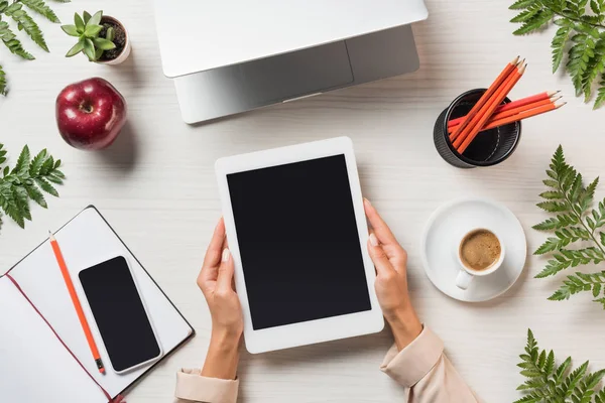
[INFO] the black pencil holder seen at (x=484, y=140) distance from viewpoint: 996 millimeters
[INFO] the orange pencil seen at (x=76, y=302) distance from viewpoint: 1017 millimeters
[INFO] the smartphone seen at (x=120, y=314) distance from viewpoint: 1017 millimeters
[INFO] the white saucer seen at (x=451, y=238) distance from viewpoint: 1028 millimeters
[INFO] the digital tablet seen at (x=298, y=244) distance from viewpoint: 1007 millimeters
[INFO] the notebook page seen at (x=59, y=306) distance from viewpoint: 1023 millimeters
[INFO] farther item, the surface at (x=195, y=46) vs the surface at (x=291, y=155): the surface at (x=291, y=155)
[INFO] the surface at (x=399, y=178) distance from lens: 1037 millimeters
